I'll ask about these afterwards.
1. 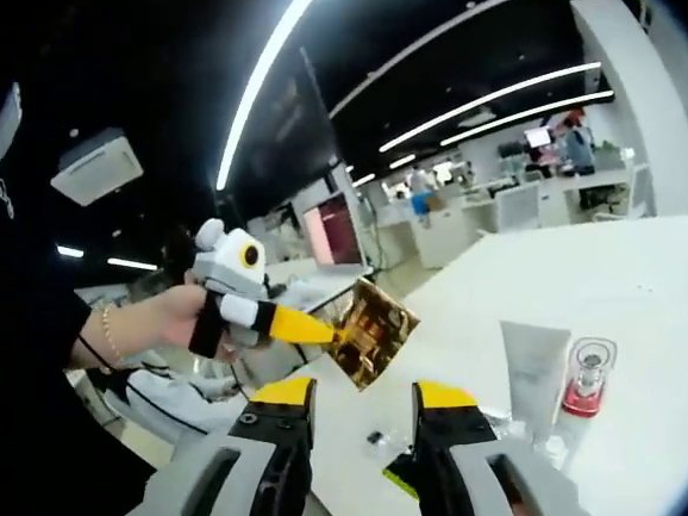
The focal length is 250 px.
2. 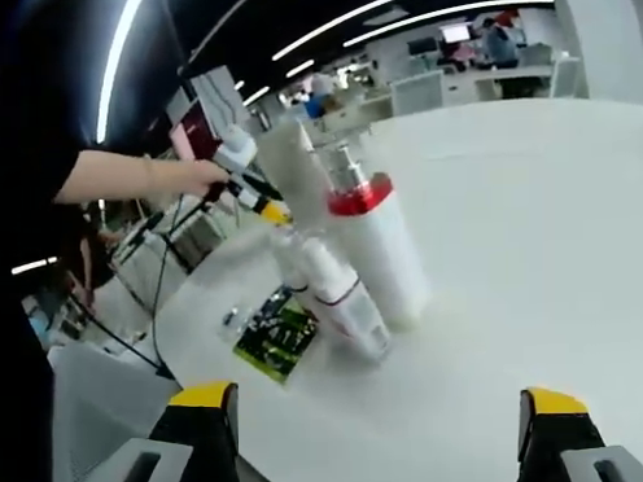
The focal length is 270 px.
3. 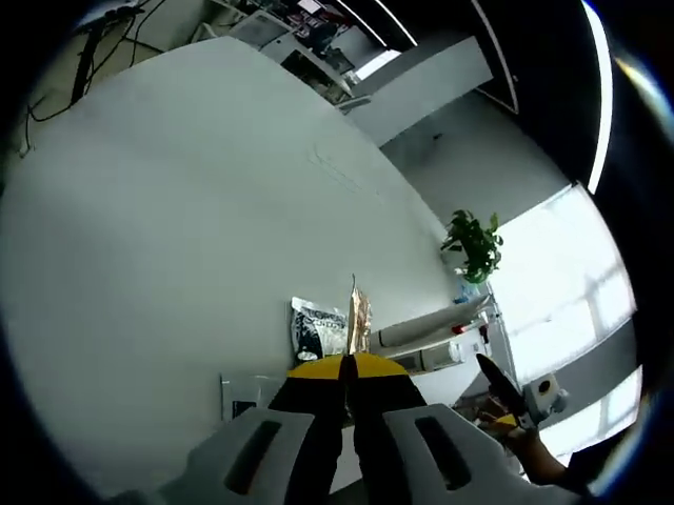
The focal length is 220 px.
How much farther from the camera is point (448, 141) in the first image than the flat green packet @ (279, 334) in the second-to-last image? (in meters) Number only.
4.315

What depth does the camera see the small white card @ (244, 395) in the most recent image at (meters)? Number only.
0.151

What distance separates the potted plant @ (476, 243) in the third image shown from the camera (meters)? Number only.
0.921

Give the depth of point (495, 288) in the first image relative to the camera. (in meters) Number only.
0.575

